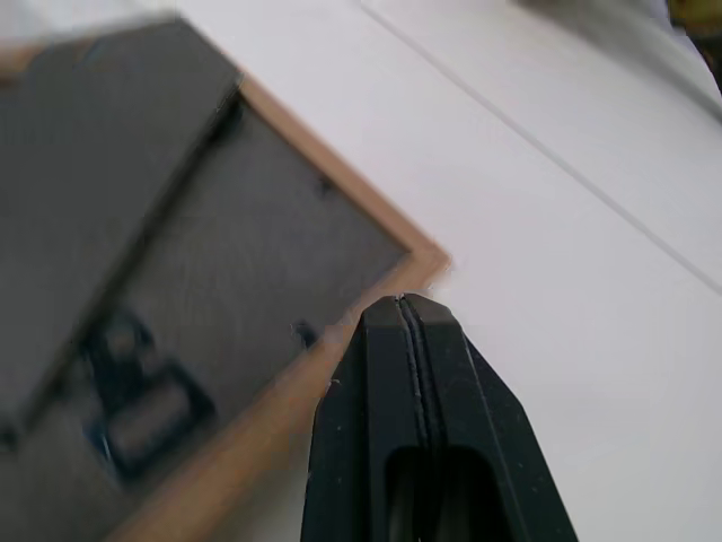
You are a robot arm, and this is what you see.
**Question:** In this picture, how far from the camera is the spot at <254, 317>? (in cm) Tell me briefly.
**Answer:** I'd say 11.7 cm.

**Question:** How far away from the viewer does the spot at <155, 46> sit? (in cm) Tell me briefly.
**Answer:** Roughly 15.2 cm from the viewpoint.

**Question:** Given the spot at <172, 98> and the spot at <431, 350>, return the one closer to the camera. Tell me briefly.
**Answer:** Looks like the spot at <431, 350>.

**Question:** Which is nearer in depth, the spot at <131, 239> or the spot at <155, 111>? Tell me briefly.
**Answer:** The spot at <131, 239>, by the look of it.

